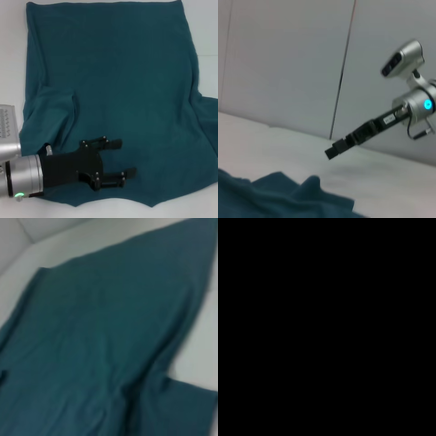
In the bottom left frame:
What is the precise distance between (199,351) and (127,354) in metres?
0.10

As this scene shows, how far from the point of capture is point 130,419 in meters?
0.31

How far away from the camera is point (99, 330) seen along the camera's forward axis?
1.535 feet

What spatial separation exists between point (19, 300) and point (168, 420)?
0.55 meters

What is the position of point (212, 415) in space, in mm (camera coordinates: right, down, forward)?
(99, 85, 269)

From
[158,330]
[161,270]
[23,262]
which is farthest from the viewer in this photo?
[23,262]

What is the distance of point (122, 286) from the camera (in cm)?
54.5

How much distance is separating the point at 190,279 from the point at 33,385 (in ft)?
1.01

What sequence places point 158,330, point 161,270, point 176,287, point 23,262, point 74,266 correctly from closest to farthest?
point 158,330, point 176,287, point 161,270, point 74,266, point 23,262

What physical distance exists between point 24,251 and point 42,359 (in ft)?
2.77

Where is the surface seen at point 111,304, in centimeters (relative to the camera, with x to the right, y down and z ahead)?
(0.5, -4.2, 51.3)

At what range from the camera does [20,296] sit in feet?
2.41

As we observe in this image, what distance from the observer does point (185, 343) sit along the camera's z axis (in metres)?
0.35

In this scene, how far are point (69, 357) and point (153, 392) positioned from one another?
0.18 meters

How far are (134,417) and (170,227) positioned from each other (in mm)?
482

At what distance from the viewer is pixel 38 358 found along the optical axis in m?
0.50

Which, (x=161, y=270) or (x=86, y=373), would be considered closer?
(x=86, y=373)

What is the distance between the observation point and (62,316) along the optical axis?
56.9 cm

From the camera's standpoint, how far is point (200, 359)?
0.33m

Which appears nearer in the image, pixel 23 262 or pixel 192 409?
pixel 192 409

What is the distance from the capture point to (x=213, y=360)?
317mm

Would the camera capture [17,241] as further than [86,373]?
Yes

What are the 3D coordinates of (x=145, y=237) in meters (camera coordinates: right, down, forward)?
(0.086, -0.215, 0.668)
